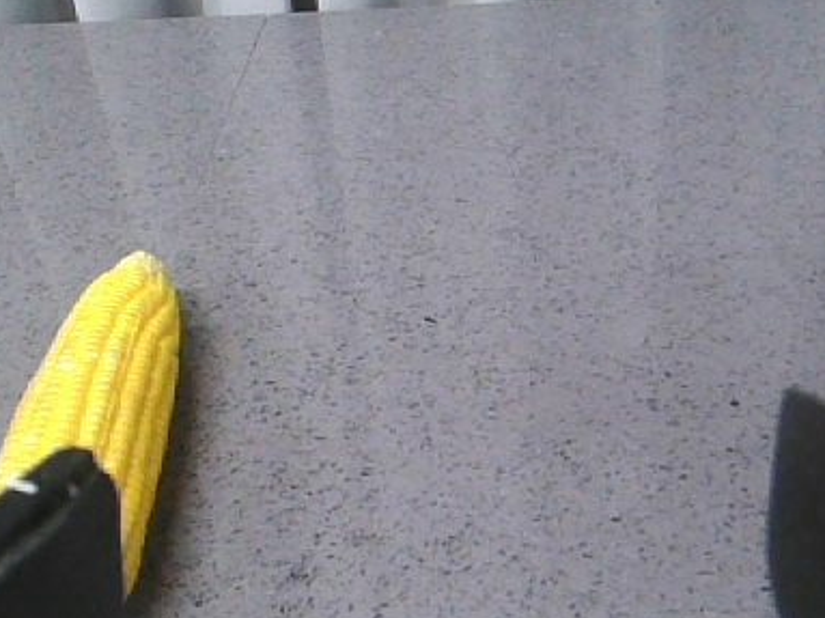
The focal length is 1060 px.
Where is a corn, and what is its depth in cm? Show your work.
Location: (100, 395)
Endpoints: (34, 381), (166, 433)
Apparent span = √((166 - 34)² + (433 - 381)²) = 142 px
Physical span ≈ 4.7 cm
Depth = focal length × physical span / apparent span = 1060 × 4.7 / 142 = 35.1 cm
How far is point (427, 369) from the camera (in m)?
0.418
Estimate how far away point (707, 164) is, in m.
0.538
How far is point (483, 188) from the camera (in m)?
0.531
